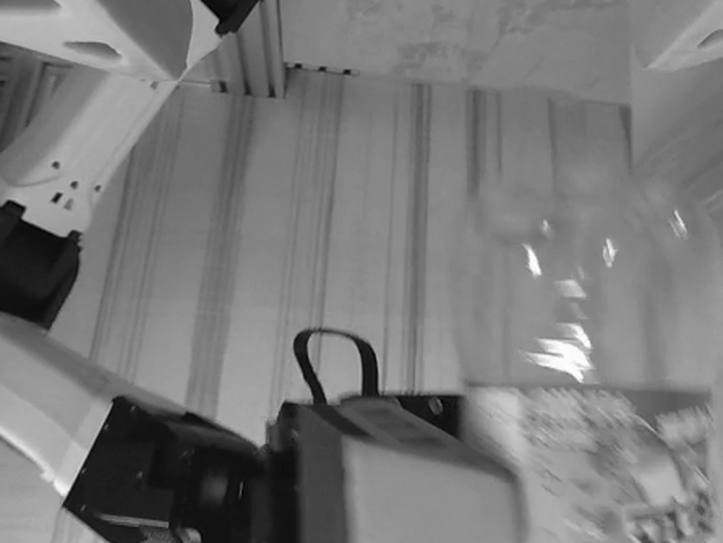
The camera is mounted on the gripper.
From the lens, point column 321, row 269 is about 75 centimeters away.
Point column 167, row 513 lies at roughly 27 centimeters from the camera.
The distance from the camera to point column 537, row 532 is 12 centimeters.
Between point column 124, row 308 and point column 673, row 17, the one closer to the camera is point column 673, row 17.
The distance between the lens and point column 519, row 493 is 13 centimeters.
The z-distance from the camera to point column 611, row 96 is 76 centimeters.
